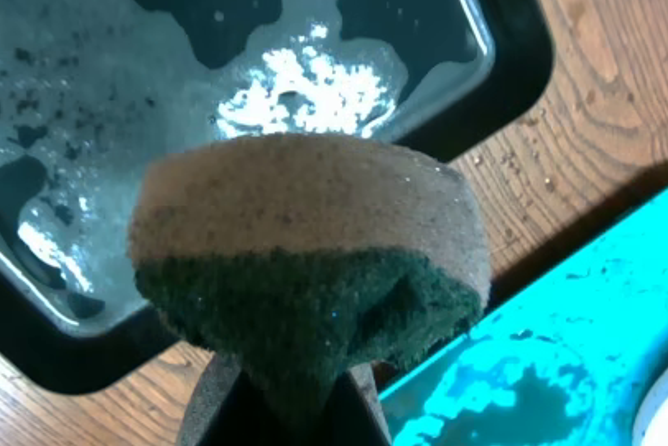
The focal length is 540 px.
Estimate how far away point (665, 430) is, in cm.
37.2
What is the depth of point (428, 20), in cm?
25.0
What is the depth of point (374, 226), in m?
0.079
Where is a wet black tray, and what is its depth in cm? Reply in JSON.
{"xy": [53, 35], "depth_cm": 21.9}
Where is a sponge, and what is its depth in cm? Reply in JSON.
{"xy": [310, 246], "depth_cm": 7.5}
